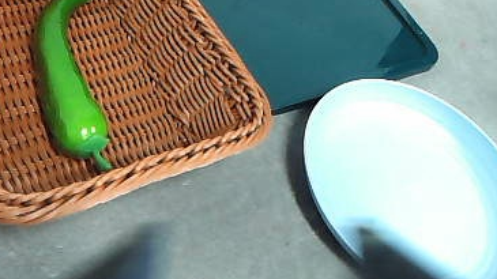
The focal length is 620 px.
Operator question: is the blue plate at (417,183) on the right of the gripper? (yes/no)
yes
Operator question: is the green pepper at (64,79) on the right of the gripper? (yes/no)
no
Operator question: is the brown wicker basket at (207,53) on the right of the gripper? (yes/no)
no
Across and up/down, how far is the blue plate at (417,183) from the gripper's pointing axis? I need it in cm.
In the gripper frame, pointing the fingers straight at the blue plate at (417,183) calls for a shift of 12.9 cm to the right and 15.6 cm down.
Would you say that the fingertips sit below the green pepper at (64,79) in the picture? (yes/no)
Yes.
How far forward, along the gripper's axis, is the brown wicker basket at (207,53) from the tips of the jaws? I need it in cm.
30.3 cm along the approach axis.
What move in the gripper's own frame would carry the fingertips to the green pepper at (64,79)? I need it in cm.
In the end effector's own frame, reaching the green pepper at (64,79) takes a move of 12.1 cm to the left, 4.3 cm down and 25.7 cm forward.
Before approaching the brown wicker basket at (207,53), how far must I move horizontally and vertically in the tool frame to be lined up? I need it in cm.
Move 3.5 cm to the left and 3.9 cm down.
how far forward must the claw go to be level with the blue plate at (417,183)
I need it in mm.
Looks like 336 mm.
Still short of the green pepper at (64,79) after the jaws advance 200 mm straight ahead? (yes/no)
yes
